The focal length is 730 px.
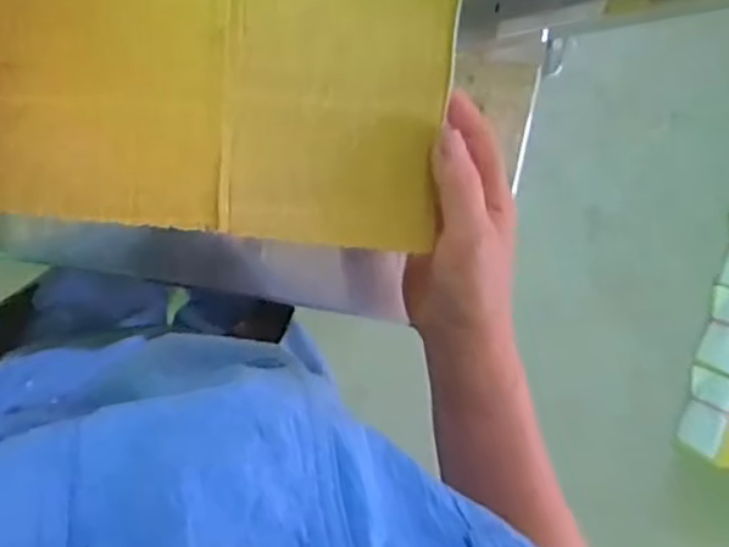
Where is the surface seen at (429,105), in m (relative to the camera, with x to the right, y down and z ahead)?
(0.035, -0.093, 0.401)

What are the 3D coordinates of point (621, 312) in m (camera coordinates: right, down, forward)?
(0.495, 0.068, 1.542)

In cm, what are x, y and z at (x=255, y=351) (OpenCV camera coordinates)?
(-4.9, 3.3, 32.2)

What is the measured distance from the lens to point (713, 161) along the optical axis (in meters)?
1.412

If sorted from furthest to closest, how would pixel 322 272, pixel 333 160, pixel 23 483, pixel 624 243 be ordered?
pixel 624 243
pixel 322 272
pixel 333 160
pixel 23 483

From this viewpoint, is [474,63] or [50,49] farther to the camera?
[474,63]

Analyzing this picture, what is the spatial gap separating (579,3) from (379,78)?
106mm

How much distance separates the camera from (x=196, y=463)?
239mm

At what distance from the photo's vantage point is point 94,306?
58.5 centimetres

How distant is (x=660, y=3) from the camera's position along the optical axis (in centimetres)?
32.2

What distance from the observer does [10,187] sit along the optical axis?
13.75 inches

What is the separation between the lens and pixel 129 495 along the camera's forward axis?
22.2 centimetres

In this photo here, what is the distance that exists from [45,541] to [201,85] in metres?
0.236

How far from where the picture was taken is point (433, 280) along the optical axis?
0.420 m

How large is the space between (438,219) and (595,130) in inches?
43.63

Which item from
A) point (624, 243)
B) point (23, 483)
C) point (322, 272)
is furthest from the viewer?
point (624, 243)

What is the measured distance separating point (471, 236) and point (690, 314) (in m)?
1.246

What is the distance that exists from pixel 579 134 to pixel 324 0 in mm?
1146

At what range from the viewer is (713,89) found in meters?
1.376

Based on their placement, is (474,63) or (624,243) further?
(624,243)

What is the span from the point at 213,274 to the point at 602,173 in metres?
1.036

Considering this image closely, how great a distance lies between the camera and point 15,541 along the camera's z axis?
20.4 cm

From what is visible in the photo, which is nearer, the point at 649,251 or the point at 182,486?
the point at 182,486
